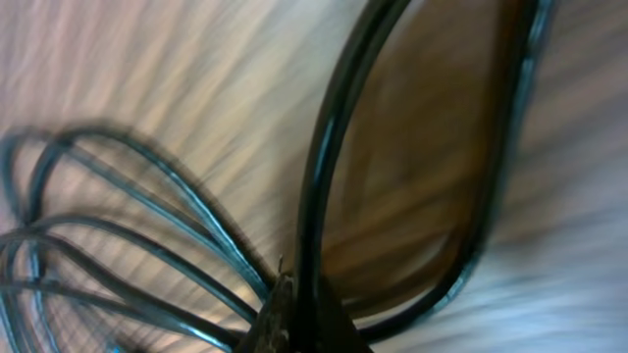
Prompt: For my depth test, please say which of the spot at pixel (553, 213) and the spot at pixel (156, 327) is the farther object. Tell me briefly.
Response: I think the spot at pixel (156, 327).

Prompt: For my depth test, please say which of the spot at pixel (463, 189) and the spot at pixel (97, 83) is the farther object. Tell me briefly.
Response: I think the spot at pixel (97, 83).

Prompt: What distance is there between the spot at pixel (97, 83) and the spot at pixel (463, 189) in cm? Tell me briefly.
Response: Roughly 10.8 cm in a straight line.

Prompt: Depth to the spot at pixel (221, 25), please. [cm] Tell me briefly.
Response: Depth: 7.6 cm.

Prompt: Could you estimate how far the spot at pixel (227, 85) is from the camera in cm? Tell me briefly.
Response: 8.2 cm.

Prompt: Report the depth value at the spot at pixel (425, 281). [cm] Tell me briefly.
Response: Approximately 8.2 cm.

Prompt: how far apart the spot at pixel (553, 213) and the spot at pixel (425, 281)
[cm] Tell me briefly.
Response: I'd say 3.3 cm.

